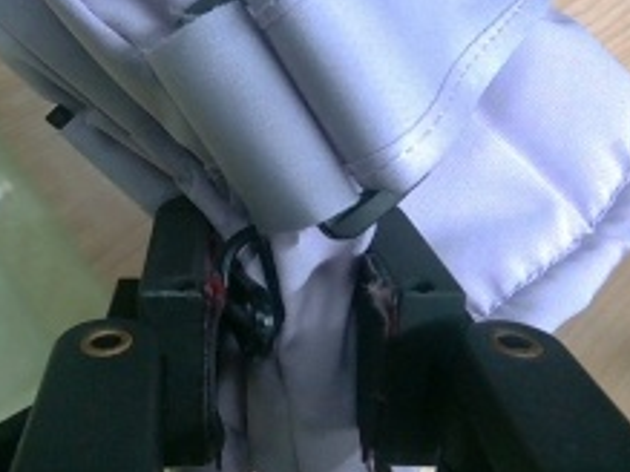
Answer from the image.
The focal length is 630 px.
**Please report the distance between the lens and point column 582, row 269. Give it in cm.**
10.8 cm from the camera.

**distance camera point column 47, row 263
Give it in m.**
Looks like 0.227 m.

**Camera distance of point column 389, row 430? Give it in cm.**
It's about 8.4 cm away.

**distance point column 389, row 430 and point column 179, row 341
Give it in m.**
Close to 0.030 m.

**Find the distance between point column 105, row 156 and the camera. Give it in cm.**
Estimated at 10.0 cm.

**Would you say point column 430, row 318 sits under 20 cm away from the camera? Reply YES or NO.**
YES

